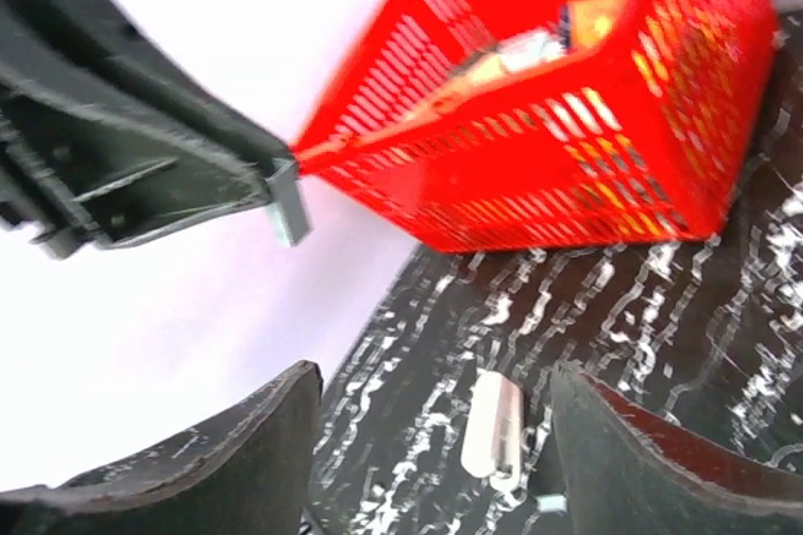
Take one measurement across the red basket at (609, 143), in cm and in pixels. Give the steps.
Physical size ≈ 47.0 cm
Opposite edges: (320, 101), (758, 101)
Size in pixels = 758 - 320 = 438 px
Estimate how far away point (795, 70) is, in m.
0.53
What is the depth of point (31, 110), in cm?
19.8
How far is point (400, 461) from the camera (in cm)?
62.7
